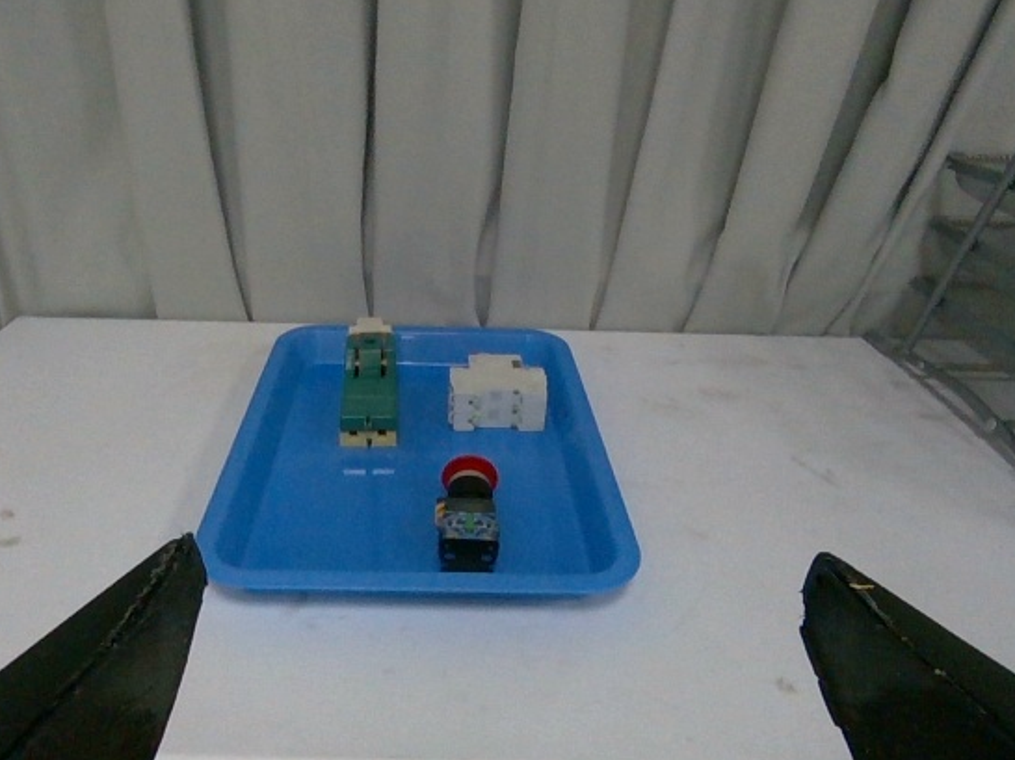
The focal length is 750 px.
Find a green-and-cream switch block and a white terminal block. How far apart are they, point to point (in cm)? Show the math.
Green-and-cream switch block: at (372, 385), depth ≈ 58.3 cm
White terminal block: at (499, 396), depth ≈ 57.0 cm
Offset across the image ≈ 9.8 cm
Depth offset = 58.3 - 57.0 = 1.3 cm
Straight-line distance = sqrt(offset across the image^2 + depth offset^2) = sqrt(9.8^2 + 1.3^2) = 9.9 cm
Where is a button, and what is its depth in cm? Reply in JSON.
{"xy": [467, 515], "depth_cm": 44.8}
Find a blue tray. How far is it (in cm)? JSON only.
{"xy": [279, 528], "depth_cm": 48.4}
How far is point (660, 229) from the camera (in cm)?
67.3
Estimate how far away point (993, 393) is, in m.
0.604
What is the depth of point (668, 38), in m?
0.577
